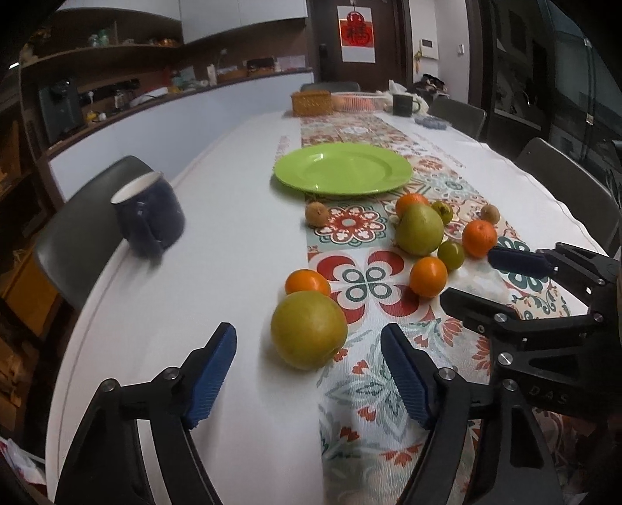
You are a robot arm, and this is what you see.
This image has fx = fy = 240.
From the camera, how far is the spot at <358, 437>, in mm?
116 millimeters.
How far off is the spot at <199, 306> from whoever took this picture, in mm?
201 millimeters.
Need depth of the spot at <344, 62> from the camera. [mm]
1685 millimeters.
please estimate depth for the spot at <391, 319>
[mm]
176 millimeters.
